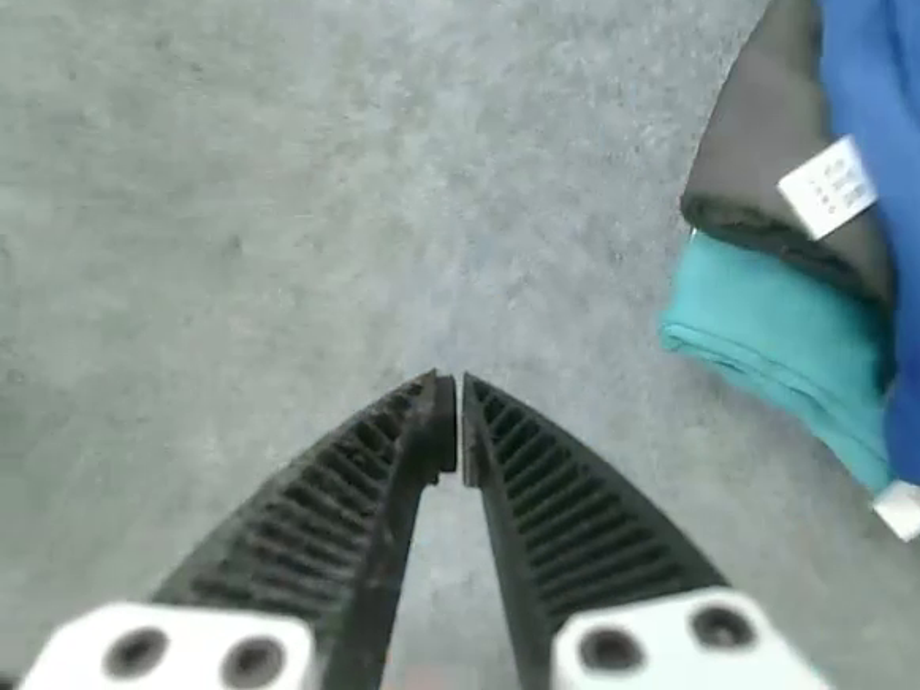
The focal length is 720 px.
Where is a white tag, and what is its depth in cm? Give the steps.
Position in the image: (828, 190)
Endpoints: (796, 212), (861, 168)
Size in the image = √((861 - 796)² + (212 - 168)²) = 78 px
Real size ≈ 1.5 cm
Distance = focal length × real size / size in the image = 720 × 1.5 / 78 = 13.8 cm
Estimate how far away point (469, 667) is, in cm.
25.1
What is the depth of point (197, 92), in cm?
20.7
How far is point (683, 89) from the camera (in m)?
0.21
